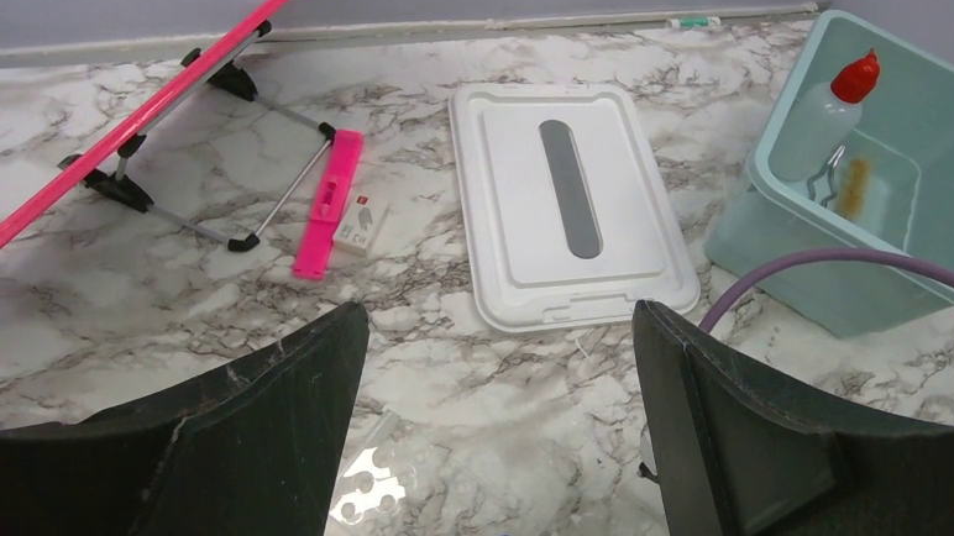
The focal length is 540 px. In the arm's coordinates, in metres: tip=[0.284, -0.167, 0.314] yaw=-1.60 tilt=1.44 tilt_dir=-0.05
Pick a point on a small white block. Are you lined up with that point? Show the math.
Small white block: pixel (365, 214)
Spot straight below the gripper: (448, 483)
Offset right in the picture ~ -0.092 m
Offset up in the picture ~ 0.219 m
Picture right, in the arm's axes = (cos(yaw), sin(yaw)) = (cos(-1.60), sin(-1.60)) = (-0.029, -1.000)
Picture up, in the arm's axes = (-sin(yaw), cos(yaw)) = (1.000, -0.029)
Move = offset right * picture right + offset up * picture up = -0.092 * (-0.029, -1.000) + 0.219 * (1.000, -0.029) = (0.222, 0.086) m
Target = tip + move = (0.284, -0.167) + (0.222, 0.086) = (0.506, -0.081) m
Length of the move = sqrt(0.222**2 + 0.086**2) = 0.238 m
Lined up (within 0.02 m)? 0.238 >= 0.02, so no
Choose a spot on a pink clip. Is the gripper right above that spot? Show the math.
Pink clip: pixel (347, 147)
Spot straight below the gripper: (448, 483)
Offset right in the picture ~ -0.121 m
Offset up in the picture ~ 0.296 m
Picture right, in the arm's axes = (cos(yaw), sin(yaw)) = (cos(-1.60), sin(-1.60)) = (-0.029, -1.000)
Picture up, in the arm's axes = (-sin(yaw), cos(yaw)) = (1.000, -0.029)
Move = offset right * picture right + offset up * picture up = -0.121 * (-0.029, -1.000) + 0.296 * (1.000, -0.029) = (0.300, 0.112) m
Target = tip + move = (0.284, -0.167) + (0.300, 0.112) = (0.584, -0.055) m
Length of the move = sqrt(0.300**2 + 0.112**2) = 0.320 m
Lined up (within 0.02 m)? 0.320 >= 0.02, so no
